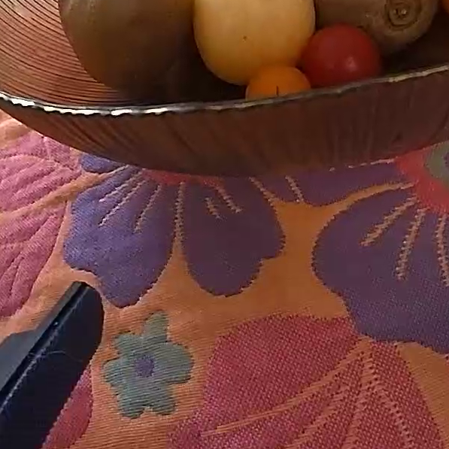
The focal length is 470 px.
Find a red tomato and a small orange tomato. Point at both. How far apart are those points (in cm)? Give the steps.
Red tomato: at (340, 54), depth ≈ 15.5 cm
Small orange tomato: at (277, 80), depth ≈ 15.3 cm
Difference in the image plane ≈ 2.3 cm
Depth difference = 15.5 − 15.3 = 0.2 cm
Distance = √(difference in the image plane² + depth difference²) = √(2.3² + 0.2²) = 2.3 cm
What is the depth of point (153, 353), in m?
0.121
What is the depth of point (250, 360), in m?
0.116
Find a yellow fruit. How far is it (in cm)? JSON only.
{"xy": [254, 11], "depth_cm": 15.2}
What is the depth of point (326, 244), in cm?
13.5
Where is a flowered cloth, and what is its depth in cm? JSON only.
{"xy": [287, 396], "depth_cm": 10.8}
